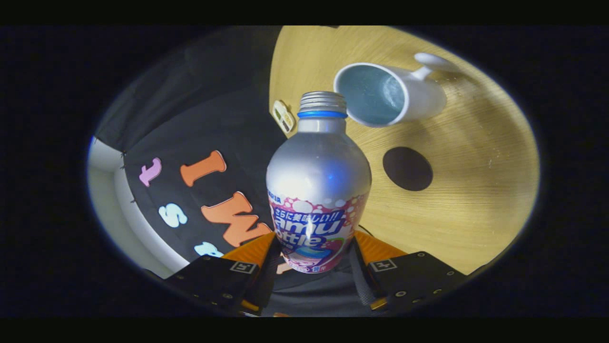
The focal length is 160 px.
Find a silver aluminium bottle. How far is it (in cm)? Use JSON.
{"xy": [318, 170], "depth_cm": 7.7}
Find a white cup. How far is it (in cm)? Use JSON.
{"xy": [390, 94], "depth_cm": 15.4}
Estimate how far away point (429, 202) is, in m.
0.21
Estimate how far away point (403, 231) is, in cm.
31.3
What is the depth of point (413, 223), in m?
0.27
